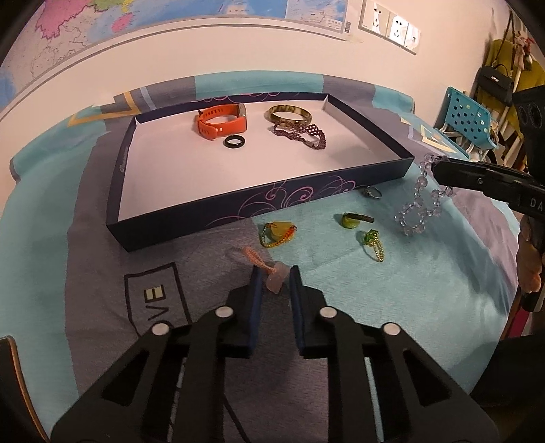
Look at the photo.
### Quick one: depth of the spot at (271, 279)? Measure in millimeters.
124

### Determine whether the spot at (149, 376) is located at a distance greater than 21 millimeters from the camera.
Yes.

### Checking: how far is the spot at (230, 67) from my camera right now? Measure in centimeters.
28.9

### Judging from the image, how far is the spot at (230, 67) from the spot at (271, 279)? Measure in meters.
0.352

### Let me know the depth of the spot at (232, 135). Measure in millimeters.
216

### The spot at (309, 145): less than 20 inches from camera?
Yes.

